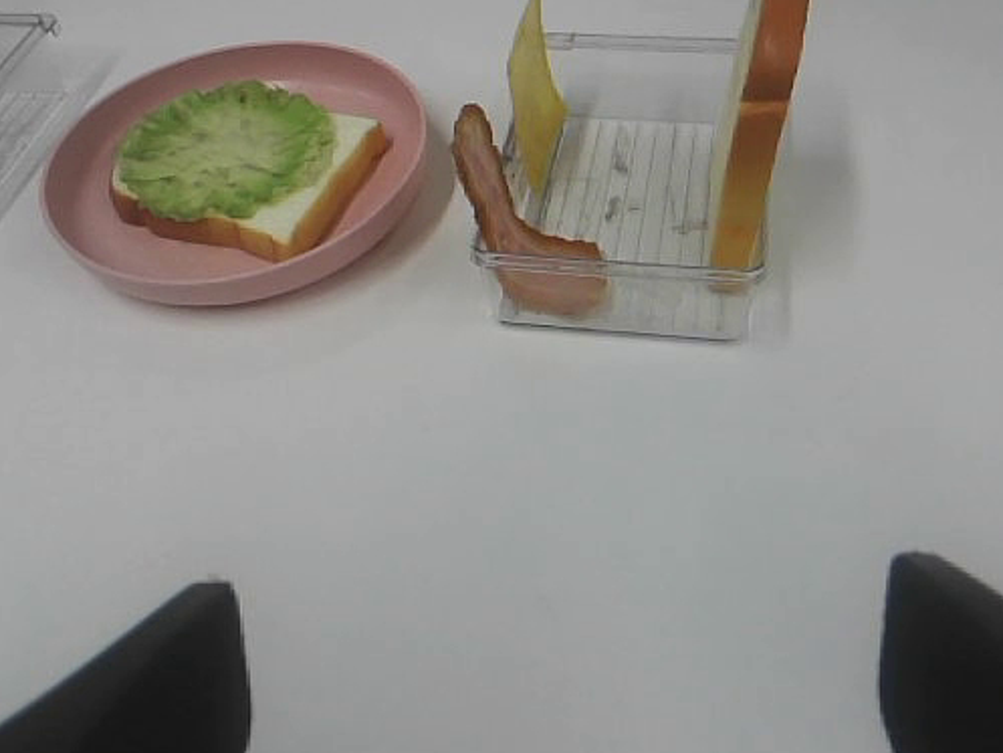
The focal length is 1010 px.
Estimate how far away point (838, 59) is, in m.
0.621
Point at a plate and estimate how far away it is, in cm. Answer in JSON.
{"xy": [136, 261], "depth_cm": 52.4}
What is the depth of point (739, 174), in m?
0.437
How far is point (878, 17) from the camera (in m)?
0.650
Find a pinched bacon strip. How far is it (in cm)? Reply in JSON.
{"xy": [572, 295], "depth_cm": 46.6}
